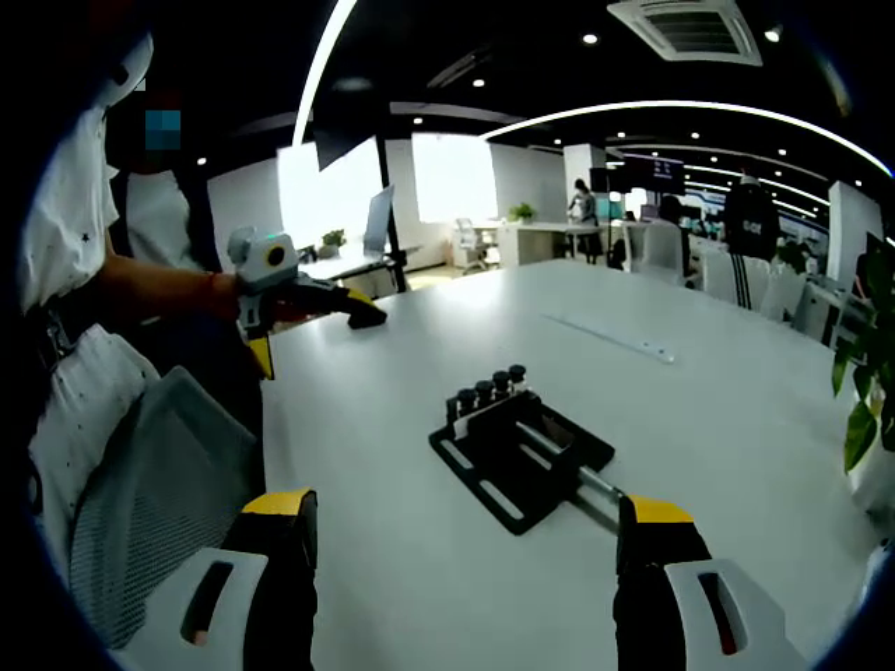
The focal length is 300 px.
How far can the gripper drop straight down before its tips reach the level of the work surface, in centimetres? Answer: About 11.5cm
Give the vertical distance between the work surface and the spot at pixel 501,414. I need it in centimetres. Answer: About 4.2cm
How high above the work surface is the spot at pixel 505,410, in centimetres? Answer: About 4.3cm
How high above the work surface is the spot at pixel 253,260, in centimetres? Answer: About 22.2cm
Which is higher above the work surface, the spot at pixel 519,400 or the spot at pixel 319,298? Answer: The spot at pixel 319,298
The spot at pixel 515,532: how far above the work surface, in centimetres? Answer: About 0.0cm
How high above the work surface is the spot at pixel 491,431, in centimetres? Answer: About 3.5cm
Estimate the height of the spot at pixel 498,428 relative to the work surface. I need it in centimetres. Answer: About 3.6cm
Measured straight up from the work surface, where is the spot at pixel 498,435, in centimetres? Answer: About 2.8cm
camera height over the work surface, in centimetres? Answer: About 22.9cm
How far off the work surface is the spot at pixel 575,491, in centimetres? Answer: About 0.0cm
